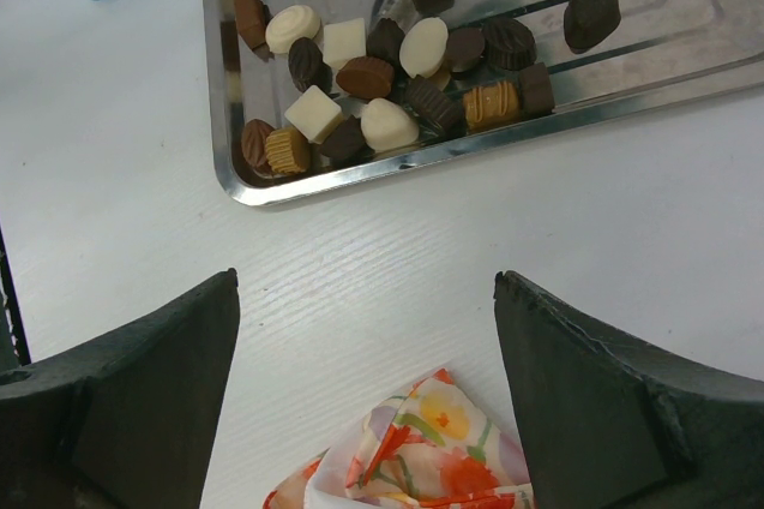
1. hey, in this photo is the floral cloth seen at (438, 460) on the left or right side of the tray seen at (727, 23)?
left
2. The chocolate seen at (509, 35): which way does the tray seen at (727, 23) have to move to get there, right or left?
left
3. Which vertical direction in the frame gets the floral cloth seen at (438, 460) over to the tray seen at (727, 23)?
up
